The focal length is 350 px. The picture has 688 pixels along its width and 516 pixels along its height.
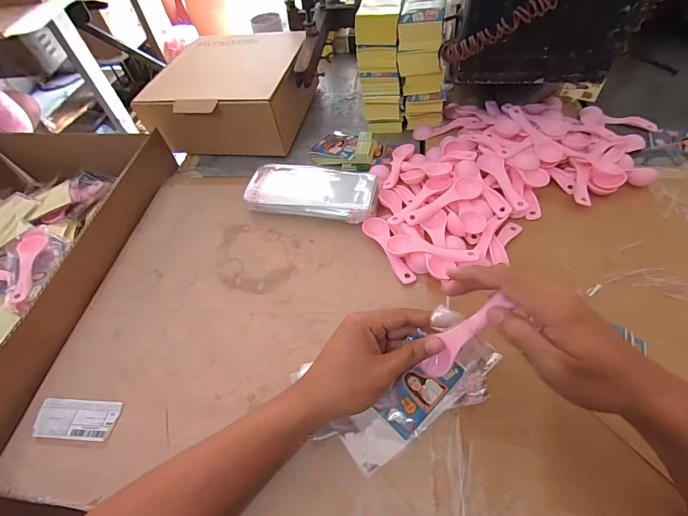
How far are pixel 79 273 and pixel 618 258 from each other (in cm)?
68.0

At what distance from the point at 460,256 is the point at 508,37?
29.1 centimetres

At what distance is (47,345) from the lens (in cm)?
41.7

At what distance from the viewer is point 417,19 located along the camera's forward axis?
1.612 ft

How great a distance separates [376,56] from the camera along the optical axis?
0.538m

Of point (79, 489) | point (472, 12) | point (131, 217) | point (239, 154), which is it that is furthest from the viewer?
point (239, 154)

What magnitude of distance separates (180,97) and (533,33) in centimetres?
52.6

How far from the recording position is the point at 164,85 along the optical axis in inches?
23.69

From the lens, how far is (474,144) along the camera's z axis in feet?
1.784

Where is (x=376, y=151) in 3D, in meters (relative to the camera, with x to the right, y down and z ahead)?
(0.055, -0.180, 0.595)

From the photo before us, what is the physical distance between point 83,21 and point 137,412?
7.669 ft

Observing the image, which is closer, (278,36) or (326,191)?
(326,191)

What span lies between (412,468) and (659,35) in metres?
0.942

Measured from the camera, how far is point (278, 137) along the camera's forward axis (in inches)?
23.27

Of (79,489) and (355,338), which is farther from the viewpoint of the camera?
(79,489)

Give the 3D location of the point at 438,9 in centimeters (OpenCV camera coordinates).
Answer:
(13.2, -34.6, 49.0)

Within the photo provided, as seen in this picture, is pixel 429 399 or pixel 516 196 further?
pixel 516 196

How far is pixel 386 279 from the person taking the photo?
44.8 cm

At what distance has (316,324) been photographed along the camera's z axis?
0.417 metres

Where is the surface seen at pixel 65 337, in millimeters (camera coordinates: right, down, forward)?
(-349, 100, 441)

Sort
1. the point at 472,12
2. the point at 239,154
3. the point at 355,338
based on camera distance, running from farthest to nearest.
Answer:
the point at 239,154 > the point at 472,12 > the point at 355,338

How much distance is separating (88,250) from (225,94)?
31.8 centimetres

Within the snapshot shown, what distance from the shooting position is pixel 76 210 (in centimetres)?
61.7
